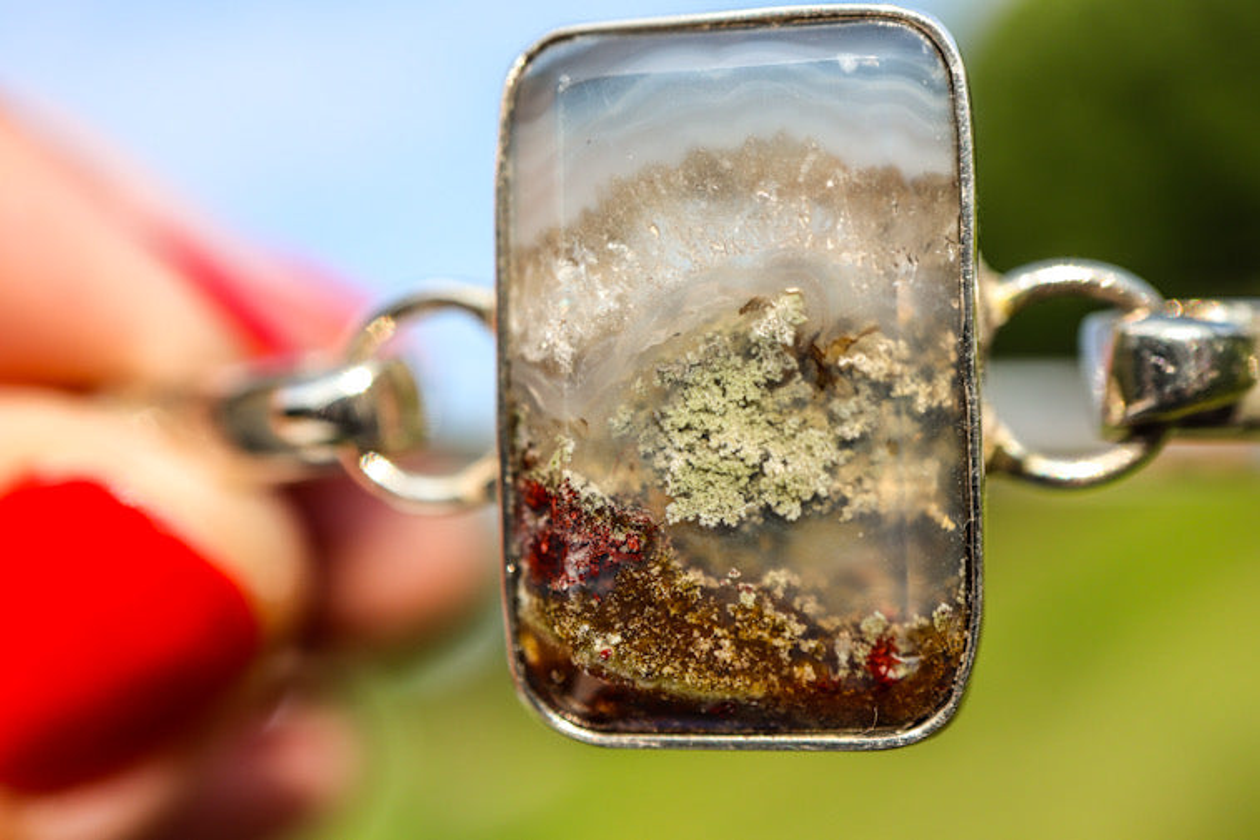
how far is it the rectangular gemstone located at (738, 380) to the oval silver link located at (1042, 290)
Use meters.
0.012 meters

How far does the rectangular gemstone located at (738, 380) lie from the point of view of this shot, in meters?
0.060 meters

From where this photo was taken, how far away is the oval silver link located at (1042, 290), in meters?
0.063 meters

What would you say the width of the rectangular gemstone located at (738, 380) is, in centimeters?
1.6 centimeters

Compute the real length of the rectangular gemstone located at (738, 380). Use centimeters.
2.5 centimeters

